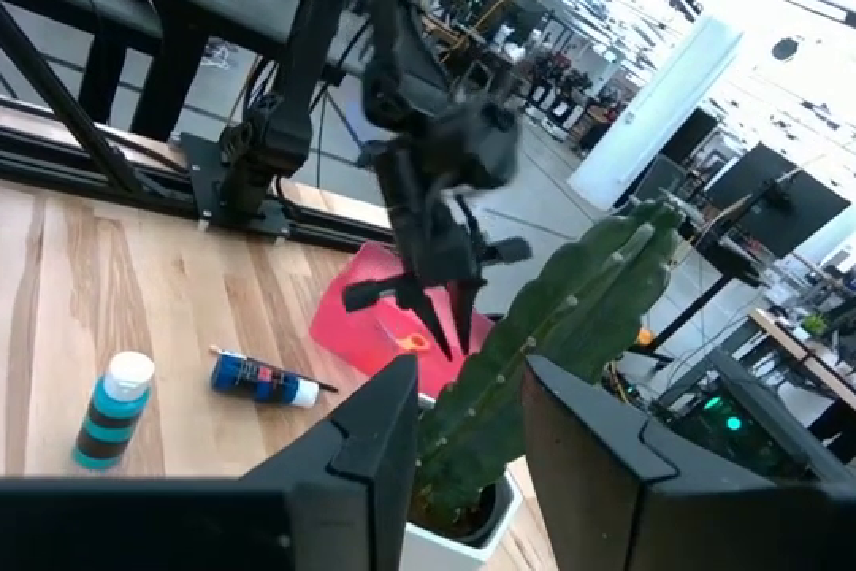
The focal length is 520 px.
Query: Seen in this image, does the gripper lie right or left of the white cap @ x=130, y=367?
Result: right
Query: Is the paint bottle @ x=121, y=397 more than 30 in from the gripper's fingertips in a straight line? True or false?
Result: false
